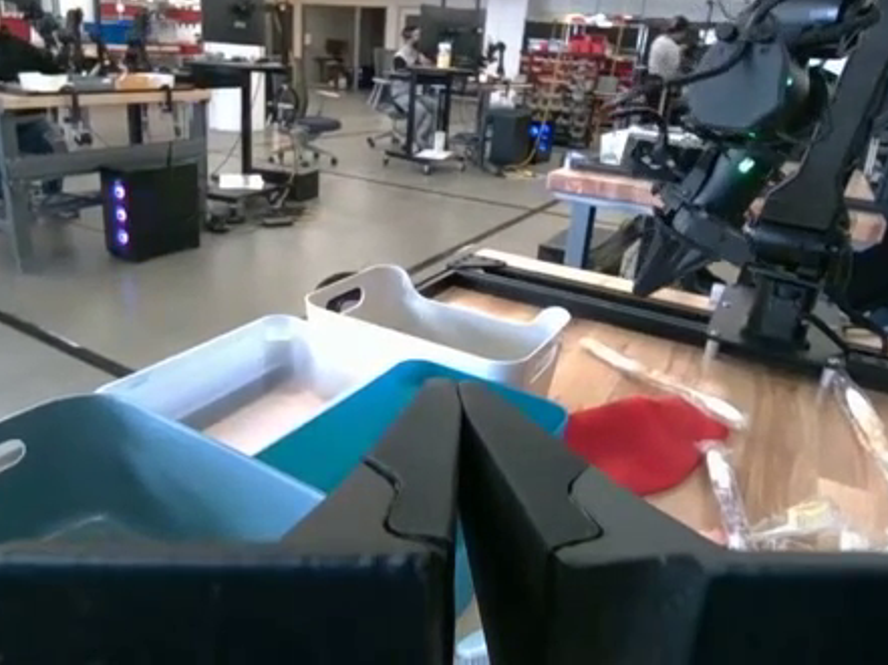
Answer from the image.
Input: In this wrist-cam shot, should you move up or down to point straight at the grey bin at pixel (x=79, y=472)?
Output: down
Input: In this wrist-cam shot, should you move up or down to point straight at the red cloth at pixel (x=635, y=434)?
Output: down
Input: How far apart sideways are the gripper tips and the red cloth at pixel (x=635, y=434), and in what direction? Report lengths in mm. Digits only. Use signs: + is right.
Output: 174
